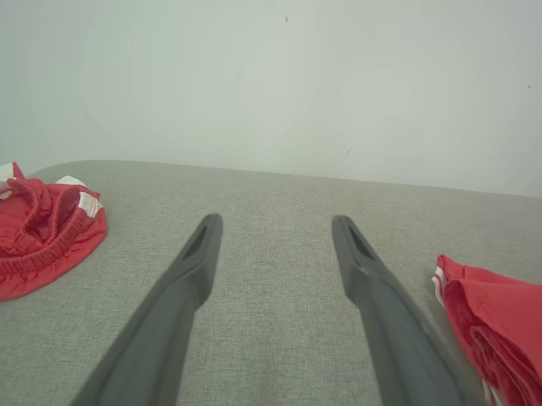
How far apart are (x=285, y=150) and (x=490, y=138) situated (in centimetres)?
49.5

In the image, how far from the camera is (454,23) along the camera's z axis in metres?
0.540

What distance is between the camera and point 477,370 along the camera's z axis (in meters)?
0.189

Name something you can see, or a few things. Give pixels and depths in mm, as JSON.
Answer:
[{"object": "red garment", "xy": [537, 322], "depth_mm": 195}]

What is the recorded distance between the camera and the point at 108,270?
0.780 feet

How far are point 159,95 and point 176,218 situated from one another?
374 millimetres

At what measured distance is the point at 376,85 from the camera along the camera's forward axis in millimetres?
586

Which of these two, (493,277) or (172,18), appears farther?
(172,18)

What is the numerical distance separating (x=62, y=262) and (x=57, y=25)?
52.2 cm

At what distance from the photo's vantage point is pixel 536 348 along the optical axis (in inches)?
6.89

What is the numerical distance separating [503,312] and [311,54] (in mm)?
525

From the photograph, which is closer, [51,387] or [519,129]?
[51,387]

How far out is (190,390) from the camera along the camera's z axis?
0.546ft

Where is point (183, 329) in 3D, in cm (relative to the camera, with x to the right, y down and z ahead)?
(-2.3, 3.4, 7.0)

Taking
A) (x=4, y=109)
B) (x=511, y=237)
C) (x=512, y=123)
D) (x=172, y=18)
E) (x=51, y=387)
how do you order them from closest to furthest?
(x=51, y=387)
(x=511, y=237)
(x=172, y=18)
(x=4, y=109)
(x=512, y=123)

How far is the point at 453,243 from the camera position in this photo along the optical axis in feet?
1.069

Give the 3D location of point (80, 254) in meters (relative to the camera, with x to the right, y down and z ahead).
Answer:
(-0.177, 0.048, 0.246)

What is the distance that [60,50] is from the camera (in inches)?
20.56
